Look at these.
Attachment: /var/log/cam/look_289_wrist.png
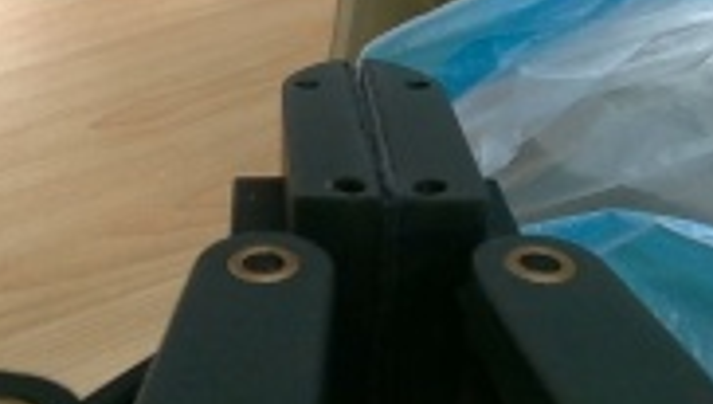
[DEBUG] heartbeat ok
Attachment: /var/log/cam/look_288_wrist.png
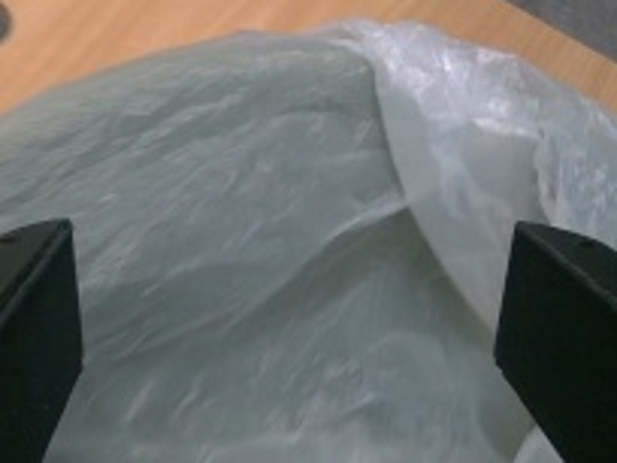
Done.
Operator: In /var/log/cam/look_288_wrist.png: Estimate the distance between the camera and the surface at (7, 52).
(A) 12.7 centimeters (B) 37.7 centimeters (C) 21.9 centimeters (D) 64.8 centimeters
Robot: B
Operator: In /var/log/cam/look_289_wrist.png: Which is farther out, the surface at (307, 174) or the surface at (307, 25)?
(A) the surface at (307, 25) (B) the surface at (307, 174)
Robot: A
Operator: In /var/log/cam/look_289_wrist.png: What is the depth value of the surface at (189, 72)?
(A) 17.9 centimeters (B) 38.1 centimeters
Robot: B
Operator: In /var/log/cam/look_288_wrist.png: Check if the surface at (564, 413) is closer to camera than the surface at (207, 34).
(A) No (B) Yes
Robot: B
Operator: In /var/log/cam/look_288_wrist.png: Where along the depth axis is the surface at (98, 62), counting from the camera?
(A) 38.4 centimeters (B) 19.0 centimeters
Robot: A
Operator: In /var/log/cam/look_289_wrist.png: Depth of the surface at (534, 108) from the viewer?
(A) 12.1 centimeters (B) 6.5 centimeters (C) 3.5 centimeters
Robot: A
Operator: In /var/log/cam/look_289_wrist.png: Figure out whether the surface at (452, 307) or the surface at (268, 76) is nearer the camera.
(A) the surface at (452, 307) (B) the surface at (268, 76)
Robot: A
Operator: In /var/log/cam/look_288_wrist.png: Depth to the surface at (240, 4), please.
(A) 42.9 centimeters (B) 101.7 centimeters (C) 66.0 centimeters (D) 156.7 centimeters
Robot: A
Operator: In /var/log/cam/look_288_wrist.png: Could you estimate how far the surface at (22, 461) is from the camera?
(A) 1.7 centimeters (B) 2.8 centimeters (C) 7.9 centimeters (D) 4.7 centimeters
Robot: C
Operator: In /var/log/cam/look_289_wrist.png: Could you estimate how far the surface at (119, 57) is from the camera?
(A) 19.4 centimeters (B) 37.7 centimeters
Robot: B
